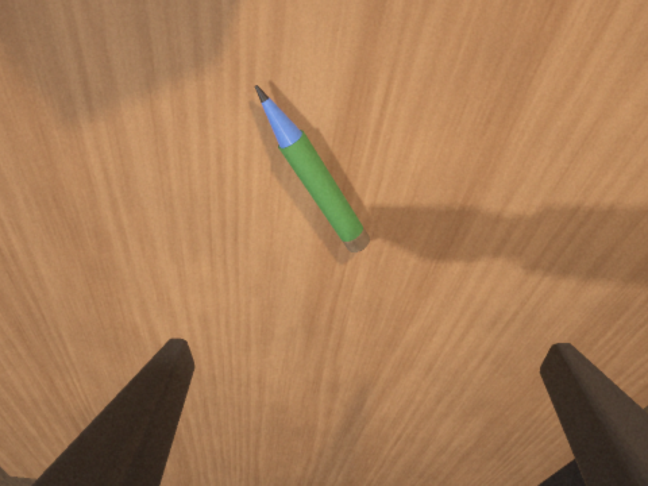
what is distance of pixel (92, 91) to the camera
Estimated at 16.5 cm.
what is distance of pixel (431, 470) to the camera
Estimated at 39.2 cm.
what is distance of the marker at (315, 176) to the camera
Estimated at 17.0 cm.
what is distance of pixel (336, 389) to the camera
Estimated at 30.4 cm.
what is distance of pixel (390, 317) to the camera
Estimated at 24.6 cm.
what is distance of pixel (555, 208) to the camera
Estimated at 18.8 cm.
